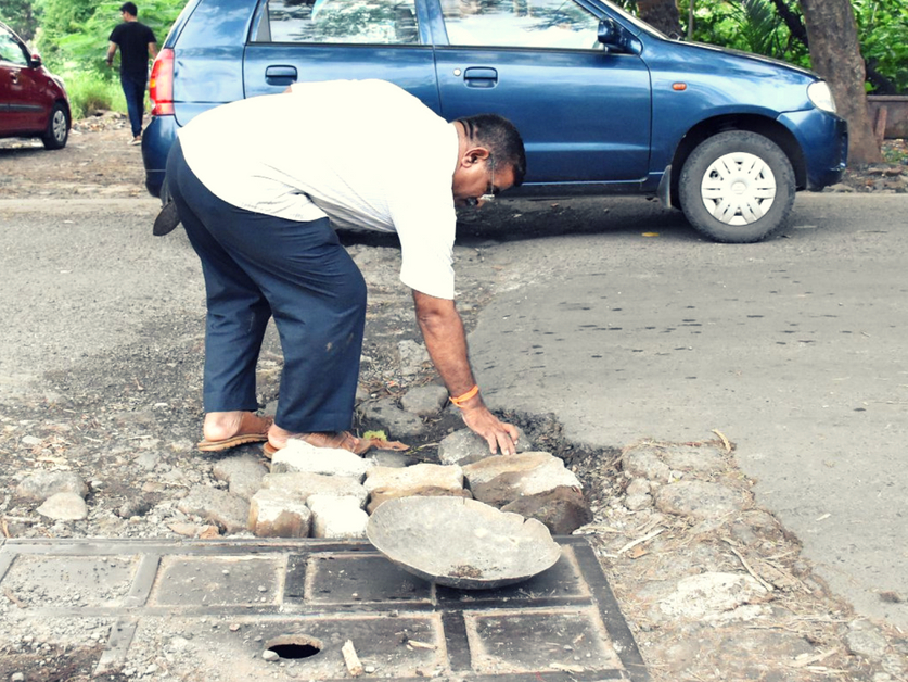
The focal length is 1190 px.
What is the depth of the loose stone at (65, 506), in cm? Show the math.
Edge pixels: (36, 509), (87, 509)
Real size: about 14.3 cm
Size in the image = 87 - 36 = 51 px
Distance = focal length * real size / size in the image = 1190 * 14.3 / 51 = 333.7 cm
